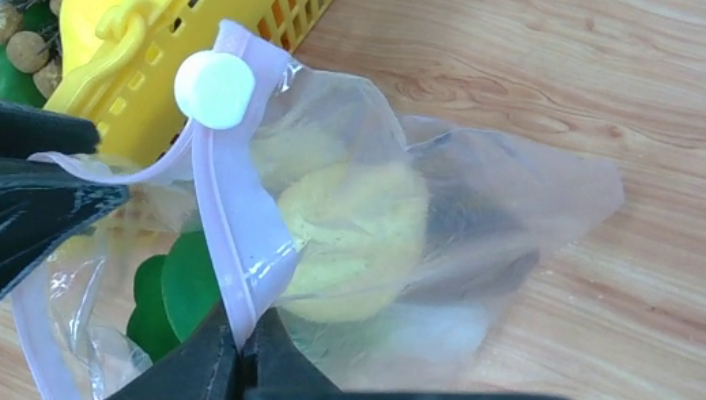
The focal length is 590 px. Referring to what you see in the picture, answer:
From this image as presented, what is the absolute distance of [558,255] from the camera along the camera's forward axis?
1.456 feet

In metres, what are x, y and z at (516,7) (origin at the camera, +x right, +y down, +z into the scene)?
(0.123, -0.147, 0.479)

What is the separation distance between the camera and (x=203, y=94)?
0.126m

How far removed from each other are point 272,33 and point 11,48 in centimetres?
16.6

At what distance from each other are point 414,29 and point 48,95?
0.282 metres

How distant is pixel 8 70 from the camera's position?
333mm

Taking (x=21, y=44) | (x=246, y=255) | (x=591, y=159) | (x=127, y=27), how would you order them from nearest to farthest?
(x=246, y=255)
(x=127, y=27)
(x=21, y=44)
(x=591, y=159)

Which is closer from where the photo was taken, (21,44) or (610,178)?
(21,44)

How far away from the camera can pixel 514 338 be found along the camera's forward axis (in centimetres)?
43.6

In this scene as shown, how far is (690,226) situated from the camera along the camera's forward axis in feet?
1.451

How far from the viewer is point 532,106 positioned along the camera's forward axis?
1.524 feet

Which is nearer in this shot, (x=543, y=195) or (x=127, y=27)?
(x=127, y=27)

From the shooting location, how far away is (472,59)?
474 millimetres

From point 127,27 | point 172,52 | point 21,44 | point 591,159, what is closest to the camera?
point 127,27

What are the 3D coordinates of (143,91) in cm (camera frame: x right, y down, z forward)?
(-10.2, -5.3, 27.7)

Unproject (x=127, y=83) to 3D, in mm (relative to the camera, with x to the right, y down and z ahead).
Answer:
(-102, -53, 254)

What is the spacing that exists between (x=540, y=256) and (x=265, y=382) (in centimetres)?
38.4

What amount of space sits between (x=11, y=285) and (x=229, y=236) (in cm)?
11.5

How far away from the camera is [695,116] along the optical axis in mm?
456

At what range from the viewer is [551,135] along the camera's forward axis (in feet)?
1.509

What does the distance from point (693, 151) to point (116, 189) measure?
1.349 ft

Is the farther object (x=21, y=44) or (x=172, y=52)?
(x=21, y=44)

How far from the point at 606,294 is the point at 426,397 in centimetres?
44.2
